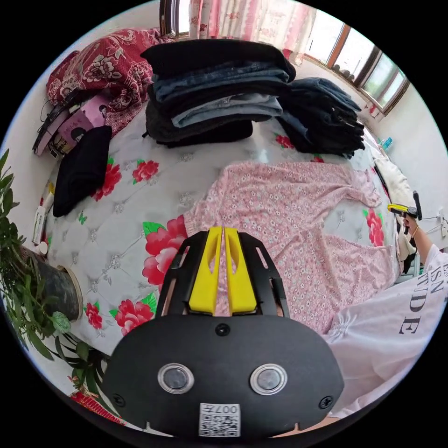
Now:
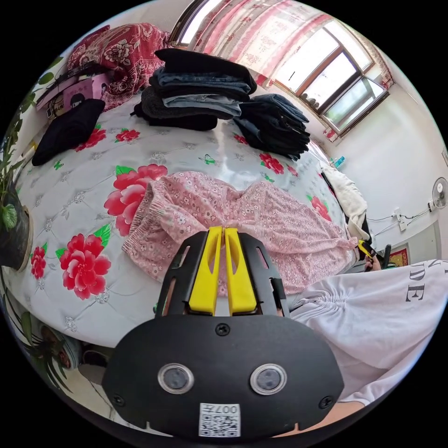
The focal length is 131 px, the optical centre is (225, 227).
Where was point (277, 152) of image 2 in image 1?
[329, 153]
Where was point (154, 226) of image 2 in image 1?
hidden
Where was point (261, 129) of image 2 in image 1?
[309, 126]
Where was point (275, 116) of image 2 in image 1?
[326, 110]
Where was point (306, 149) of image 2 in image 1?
[362, 146]
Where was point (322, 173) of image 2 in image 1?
[375, 166]
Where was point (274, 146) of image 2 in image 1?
[327, 148]
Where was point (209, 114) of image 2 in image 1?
[241, 119]
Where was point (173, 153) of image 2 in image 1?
[204, 191]
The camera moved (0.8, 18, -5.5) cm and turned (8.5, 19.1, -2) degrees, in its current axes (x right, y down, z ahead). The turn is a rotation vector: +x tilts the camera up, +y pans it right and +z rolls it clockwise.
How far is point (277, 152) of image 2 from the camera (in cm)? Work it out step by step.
Same point in image 1: (329, 153)
Lens distortion: too large to triangulate
Depth ≈ 63.0 cm
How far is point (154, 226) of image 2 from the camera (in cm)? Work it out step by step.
Same point in image 1: hidden, so can't triangulate
Depth ≈ 24.0 cm
